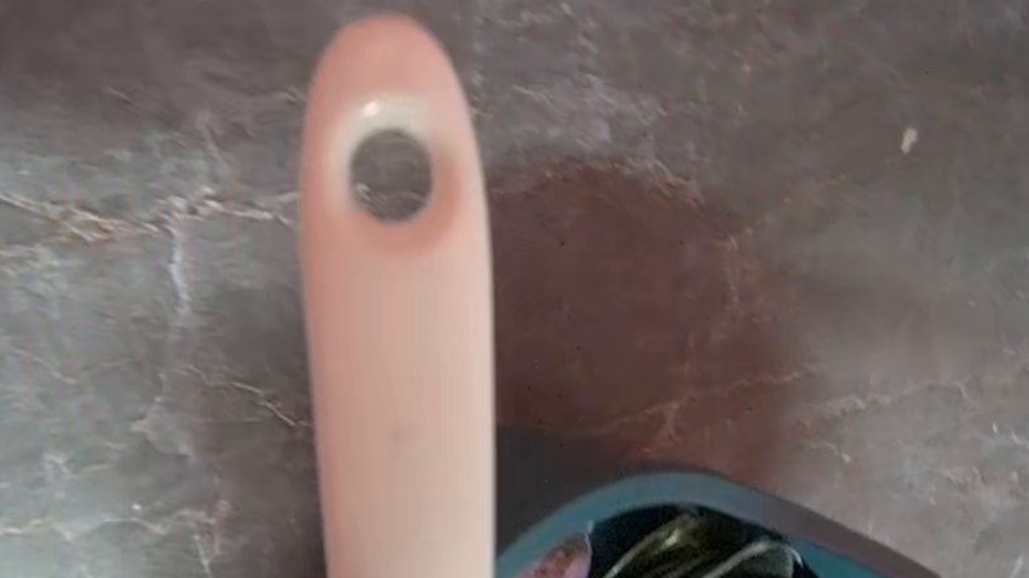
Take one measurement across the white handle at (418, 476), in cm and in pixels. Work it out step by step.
Real size ≈ 1.3 cm
Edges: (320, 483), (493, 472)
Apparent size = √((493 − 320)² + (483 − 472)²) = 173 px
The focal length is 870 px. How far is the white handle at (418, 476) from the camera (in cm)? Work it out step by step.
Depth = focal length × real size ÷ apparent size = 870 × 1.3 ÷ 173 = 6.5 cm
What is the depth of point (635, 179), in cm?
21.7
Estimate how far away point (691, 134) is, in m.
0.221
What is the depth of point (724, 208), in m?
0.231
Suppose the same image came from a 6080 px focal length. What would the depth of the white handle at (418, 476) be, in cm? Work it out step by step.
Depth = focal length × real size ÷ apparent size = 6080 × 1.3 ÷ 173 = 45.7 cm
